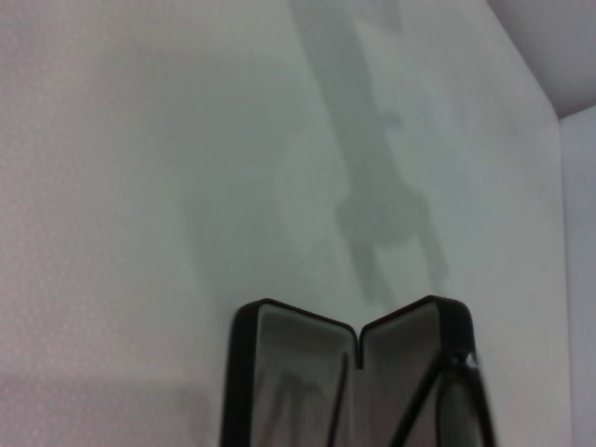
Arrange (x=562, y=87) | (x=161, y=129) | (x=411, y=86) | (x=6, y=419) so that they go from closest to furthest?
1. (x=6, y=419)
2. (x=161, y=129)
3. (x=411, y=86)
4. (x=562, y=87)

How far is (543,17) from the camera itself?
561mm

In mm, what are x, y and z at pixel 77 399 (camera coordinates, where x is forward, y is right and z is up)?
(167, -66, -51)

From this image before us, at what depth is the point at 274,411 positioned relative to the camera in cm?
21.6

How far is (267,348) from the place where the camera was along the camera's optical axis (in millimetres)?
219

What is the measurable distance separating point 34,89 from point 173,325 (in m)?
0.09

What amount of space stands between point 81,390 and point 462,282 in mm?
268

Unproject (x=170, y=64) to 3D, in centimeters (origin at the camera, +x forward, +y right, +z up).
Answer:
(22.4, -5.3, 6.3)

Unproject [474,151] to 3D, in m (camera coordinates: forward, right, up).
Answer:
(0.451, 0.135, 0.059)

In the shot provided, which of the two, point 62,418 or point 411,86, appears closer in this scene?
point 62,418

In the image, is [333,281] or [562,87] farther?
[562,87]

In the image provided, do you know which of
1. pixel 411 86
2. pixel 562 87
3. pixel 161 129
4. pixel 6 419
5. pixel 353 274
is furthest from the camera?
pixel 562 87

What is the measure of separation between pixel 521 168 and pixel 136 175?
1.401 feet

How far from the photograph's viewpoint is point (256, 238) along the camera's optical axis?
0.24 m

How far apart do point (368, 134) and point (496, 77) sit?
268mm

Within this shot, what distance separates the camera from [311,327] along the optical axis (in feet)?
0.79

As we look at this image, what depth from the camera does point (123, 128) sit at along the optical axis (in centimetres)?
19.9

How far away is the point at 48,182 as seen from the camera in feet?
0.57

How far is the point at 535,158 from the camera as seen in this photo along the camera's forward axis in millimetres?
570

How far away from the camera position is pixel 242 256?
0.23m

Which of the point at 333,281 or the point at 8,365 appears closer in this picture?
the point at 8,365

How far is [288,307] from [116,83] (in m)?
0.11

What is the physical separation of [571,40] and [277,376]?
0.51m
